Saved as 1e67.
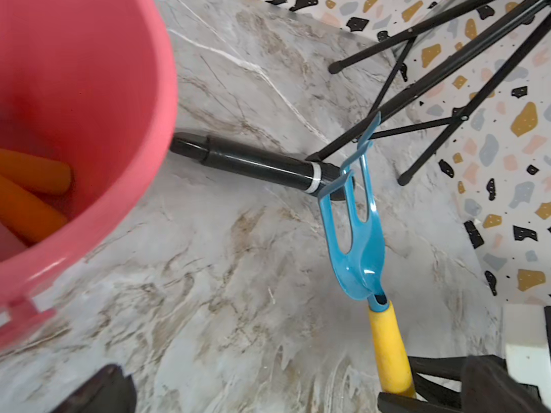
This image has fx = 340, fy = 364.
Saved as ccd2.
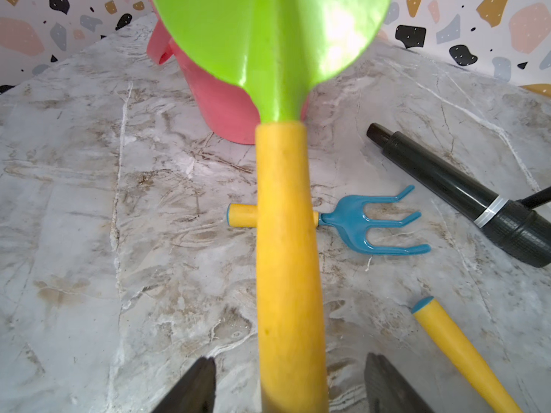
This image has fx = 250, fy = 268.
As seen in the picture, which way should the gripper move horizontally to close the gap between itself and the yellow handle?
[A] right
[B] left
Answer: A
